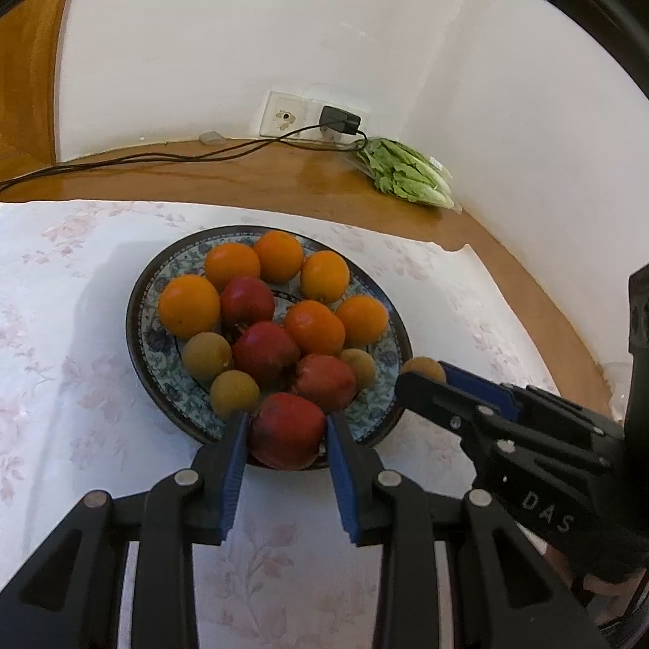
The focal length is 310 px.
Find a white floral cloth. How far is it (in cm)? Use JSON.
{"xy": [34, 352], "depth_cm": 13.3}
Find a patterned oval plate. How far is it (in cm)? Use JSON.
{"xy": [178, 395], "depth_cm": 13.9}
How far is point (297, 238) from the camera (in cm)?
23.2
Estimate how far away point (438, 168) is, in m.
0.461
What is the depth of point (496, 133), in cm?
43.9
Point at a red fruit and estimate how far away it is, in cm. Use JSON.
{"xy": [286, 431], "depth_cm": 10.8}
